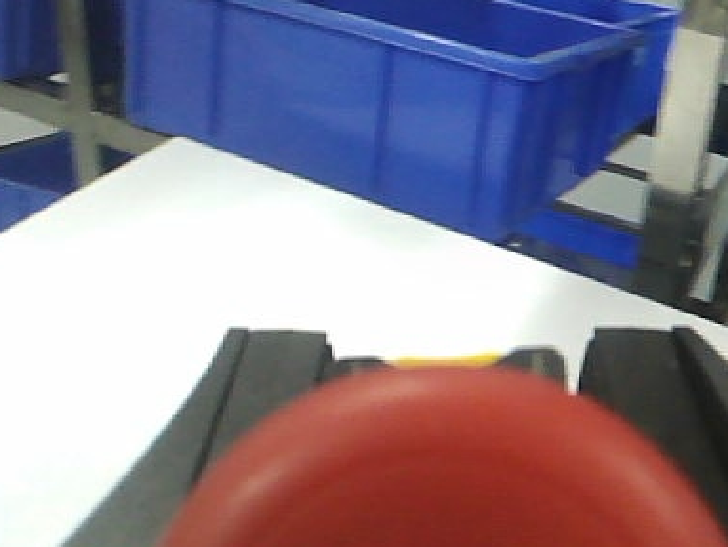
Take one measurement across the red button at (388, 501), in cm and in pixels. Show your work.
Physical span: about 3.8 cm
Edge pixels: (187, 501), (700, 501)
Apparent span = 700 - 187 = 513 px
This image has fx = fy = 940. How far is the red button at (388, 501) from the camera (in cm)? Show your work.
Distance from the camera = focal length * physical span / apparent span = 940 * 3.8 / 513 = 7.0 cm
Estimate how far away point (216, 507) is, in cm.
6.7
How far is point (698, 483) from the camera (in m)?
0.090
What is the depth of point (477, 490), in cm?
6.8
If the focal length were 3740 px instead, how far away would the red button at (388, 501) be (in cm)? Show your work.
Distance from the camera = focal length * physical span / apparent span = 3740 * 3.8 / 513 = 27.7 cm
